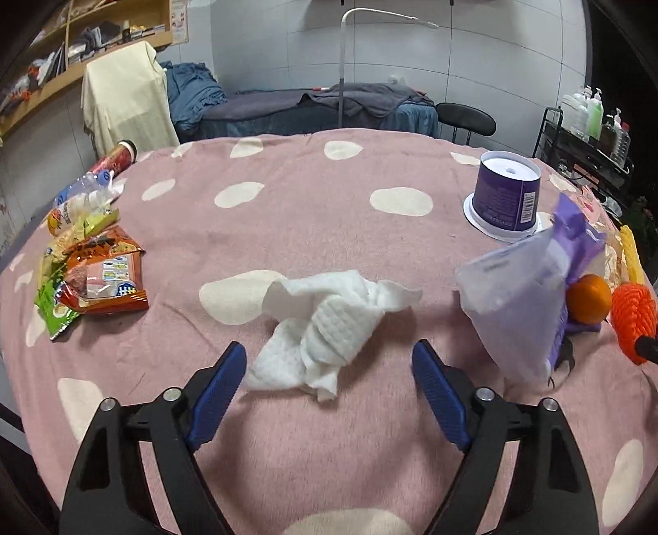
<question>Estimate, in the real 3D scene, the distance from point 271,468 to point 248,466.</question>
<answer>approximately 1 centimeter</answer>
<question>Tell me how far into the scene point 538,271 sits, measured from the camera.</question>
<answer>approximately 7 centimeters</answer>
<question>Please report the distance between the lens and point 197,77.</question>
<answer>approximately 141 centimeters</answer>
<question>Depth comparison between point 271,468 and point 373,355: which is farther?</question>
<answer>point 373,355</answer>
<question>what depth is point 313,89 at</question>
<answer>approximately 130 centimeters</answer>
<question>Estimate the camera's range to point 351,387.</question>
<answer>approximately 12 centimeters</answer>
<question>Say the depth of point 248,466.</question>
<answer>approximately 9 centimeters</answer>
